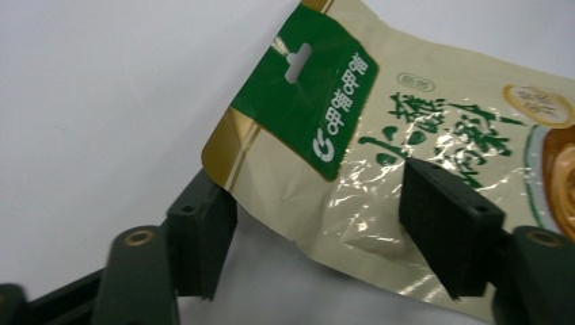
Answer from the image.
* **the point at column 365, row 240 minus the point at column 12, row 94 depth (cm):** -2.7
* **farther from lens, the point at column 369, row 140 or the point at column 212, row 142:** point at column 369, row 140
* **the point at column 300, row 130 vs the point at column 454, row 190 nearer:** point at column 454, row 190
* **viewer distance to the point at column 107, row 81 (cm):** 13.7
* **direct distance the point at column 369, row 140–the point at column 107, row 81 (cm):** 12.3
